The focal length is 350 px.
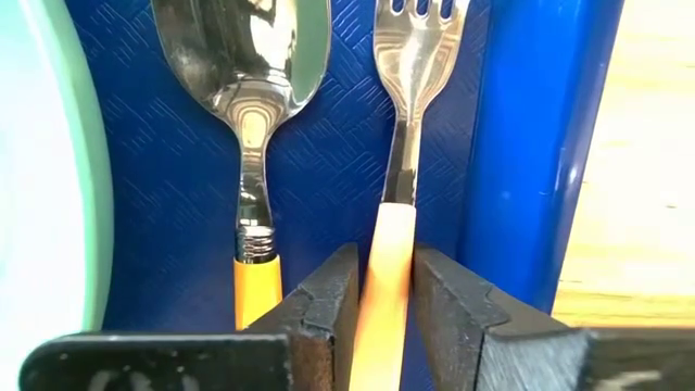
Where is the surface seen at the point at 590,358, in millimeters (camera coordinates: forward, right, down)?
(38, 26, 18)

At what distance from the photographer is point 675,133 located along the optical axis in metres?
0.11

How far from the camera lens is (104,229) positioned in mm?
75

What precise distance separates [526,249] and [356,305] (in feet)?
0.16

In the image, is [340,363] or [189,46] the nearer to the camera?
[340,363]

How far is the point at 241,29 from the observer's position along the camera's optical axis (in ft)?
0.28

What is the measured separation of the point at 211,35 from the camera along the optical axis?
0.09m

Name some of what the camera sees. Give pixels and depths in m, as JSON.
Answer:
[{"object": "spoon", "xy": [244, 65], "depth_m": 0.087}]

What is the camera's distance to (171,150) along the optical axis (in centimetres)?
10.1

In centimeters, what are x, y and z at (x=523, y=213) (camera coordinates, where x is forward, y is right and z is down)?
(9.5, 4.7, 0.5)

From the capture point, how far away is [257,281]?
103 mm

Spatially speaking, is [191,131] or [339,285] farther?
[191,131]

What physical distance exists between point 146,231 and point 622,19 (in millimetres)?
155

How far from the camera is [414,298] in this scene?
104mm

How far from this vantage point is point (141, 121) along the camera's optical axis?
3.87 inches

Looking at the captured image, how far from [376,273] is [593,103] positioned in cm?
7.1

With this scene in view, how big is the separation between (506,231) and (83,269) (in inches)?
4.09

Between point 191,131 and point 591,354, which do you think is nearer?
point 591,354
